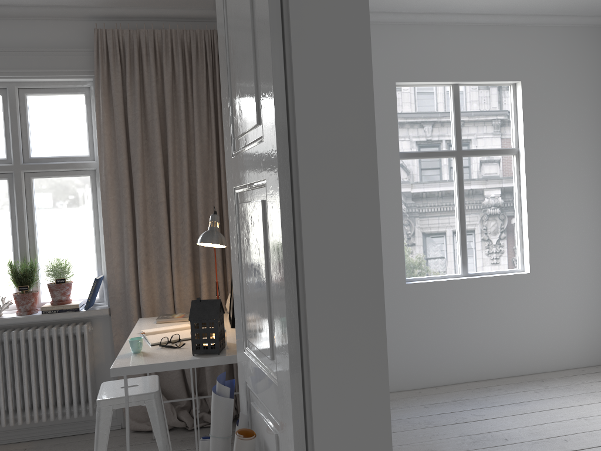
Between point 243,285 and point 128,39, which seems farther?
point 128,39

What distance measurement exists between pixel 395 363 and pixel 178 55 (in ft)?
8.82

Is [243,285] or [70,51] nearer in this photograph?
[243,285]

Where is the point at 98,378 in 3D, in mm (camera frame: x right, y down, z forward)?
(-1356, 1037, 3490)

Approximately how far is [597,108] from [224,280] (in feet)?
10.7

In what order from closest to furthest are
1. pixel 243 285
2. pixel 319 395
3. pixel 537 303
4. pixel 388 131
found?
1. pixel 319 395
2. pixel 243 285
3. pixel 388 131
4. pixel 537 303

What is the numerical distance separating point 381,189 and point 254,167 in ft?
7.69

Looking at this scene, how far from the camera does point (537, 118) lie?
4090 mm

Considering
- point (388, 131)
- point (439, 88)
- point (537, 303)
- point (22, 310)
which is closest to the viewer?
point (22, 310)

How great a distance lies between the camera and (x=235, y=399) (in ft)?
11.2

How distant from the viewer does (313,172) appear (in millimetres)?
1417

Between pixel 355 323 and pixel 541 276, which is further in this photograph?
pixel 541 276

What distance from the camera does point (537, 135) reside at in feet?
13.4

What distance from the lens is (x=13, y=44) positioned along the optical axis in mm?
3360

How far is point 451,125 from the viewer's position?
13.4 ft

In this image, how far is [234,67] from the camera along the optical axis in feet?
5.88

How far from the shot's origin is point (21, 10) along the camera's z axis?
10.8 ft

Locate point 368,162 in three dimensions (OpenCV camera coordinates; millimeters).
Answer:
(190, -170, 1447)

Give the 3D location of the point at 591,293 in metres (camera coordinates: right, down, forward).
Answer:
(2.35, 0.56, 4.21)

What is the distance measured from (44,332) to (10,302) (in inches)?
12.8

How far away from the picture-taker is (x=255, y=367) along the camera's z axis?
1.77 metres

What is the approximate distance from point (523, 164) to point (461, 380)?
5.75 feet

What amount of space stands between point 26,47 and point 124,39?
2.05ft
